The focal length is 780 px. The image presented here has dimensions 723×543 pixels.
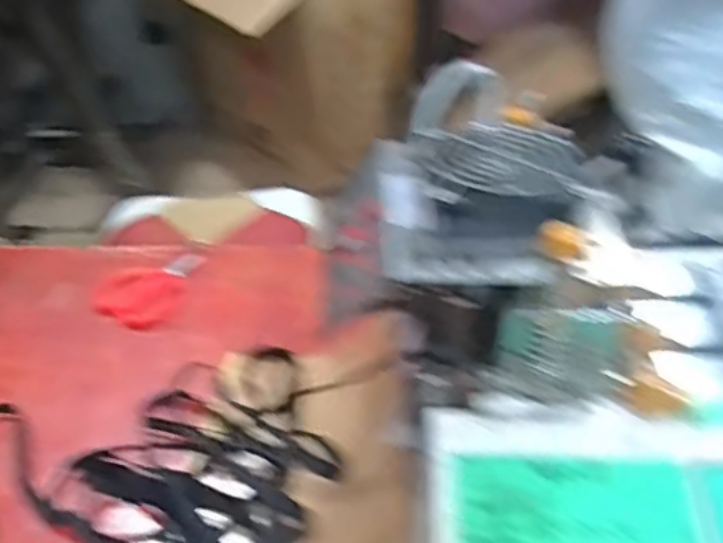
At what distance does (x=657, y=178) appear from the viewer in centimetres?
162.7

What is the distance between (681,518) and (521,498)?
0.074 metres

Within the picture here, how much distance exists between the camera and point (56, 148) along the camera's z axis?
2.095m

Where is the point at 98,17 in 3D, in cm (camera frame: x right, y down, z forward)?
(-66.8, -64.5, 191.7)

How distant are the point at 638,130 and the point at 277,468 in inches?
51.99

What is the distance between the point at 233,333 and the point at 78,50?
4.767 ft

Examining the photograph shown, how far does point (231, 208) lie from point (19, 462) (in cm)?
66.6

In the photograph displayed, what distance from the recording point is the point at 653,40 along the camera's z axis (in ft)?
5.260

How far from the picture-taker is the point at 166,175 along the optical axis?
1.945m

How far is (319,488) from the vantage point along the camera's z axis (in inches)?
22.79

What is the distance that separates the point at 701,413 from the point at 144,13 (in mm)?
1935

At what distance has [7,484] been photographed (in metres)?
0.599

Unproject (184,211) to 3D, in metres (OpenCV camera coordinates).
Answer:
(-0.286, -0.097, 1.229)

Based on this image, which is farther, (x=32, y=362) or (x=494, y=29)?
(x=494, y=29)

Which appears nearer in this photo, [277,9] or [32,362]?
[32,362]

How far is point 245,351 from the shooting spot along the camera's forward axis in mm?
746

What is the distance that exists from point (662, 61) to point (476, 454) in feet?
4.535

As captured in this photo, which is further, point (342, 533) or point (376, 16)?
point (376, 16)

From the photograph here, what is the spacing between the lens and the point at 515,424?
1.442ft

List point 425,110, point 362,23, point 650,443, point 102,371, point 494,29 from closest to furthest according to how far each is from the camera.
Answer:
1. point 650,443
2. point 425,110
3. point 102,371
4. point 362,23
5. point 494,29

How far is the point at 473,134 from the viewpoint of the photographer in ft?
1.497

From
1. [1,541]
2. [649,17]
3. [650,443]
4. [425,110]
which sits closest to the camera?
[650,443]

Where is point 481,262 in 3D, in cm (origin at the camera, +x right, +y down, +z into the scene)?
(5.8, -0.4, 40.5)
